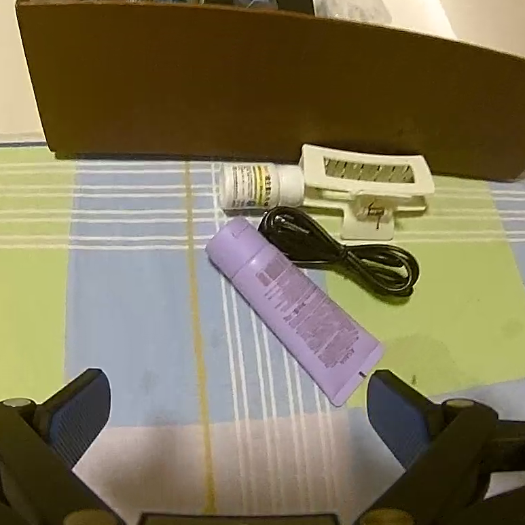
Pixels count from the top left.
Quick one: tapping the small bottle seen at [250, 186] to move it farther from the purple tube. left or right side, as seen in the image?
right
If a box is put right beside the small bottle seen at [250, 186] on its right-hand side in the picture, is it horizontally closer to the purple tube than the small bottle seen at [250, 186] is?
yes
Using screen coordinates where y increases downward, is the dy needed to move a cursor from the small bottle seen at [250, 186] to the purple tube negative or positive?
positive
